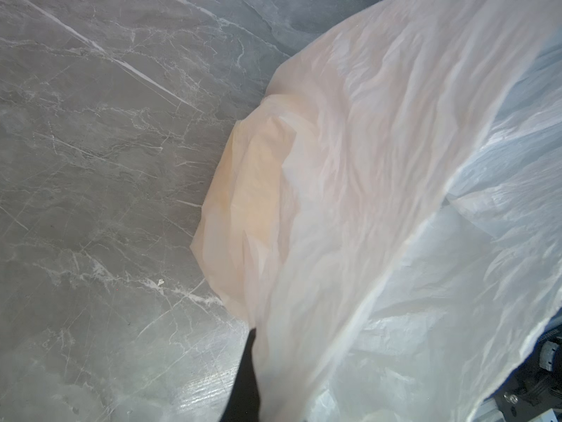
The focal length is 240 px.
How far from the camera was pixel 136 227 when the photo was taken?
265 mm

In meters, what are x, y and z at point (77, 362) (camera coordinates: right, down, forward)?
(-0.214, 0.150, 0.234)

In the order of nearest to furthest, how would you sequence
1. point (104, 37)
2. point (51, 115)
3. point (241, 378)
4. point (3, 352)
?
point (241, 378)
point (3, 352)
point (51, 115)
point (104, 37)

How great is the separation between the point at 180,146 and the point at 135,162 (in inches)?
2.21

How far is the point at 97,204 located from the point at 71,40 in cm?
20.8

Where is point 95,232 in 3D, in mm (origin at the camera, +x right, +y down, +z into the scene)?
(-213, 23, 255)

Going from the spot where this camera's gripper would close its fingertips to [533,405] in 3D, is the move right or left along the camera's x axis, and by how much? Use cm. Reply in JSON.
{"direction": "right", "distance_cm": 30.1}

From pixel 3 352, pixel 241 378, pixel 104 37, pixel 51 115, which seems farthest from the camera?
pixel 104 37

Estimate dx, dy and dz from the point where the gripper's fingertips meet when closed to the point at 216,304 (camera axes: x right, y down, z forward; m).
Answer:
(-0.068, 0.052, 0.176)

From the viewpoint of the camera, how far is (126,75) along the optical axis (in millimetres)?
289

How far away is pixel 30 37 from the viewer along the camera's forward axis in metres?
0.27

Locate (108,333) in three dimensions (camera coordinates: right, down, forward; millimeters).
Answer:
(-188, 124, 244)

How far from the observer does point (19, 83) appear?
0.26 m

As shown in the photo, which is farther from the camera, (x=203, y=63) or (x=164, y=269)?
(x=203, y=63)

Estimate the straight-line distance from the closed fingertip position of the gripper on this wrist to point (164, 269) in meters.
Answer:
0.21

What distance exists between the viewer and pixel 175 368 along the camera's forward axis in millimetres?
253

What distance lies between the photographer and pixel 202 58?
31.4 cm

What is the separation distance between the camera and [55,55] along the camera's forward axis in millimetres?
275

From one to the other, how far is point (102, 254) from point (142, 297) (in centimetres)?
6.5

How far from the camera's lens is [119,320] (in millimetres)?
248

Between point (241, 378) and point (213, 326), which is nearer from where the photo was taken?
point (241, 378)

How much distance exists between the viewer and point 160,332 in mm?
255

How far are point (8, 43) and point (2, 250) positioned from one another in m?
0.24

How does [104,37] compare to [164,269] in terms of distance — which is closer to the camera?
[164,269]

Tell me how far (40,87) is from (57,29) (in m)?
0.08

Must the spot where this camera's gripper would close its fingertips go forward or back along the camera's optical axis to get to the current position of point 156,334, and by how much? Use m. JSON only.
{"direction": "forward", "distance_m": 0.158}

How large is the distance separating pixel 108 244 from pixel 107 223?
0.02 m
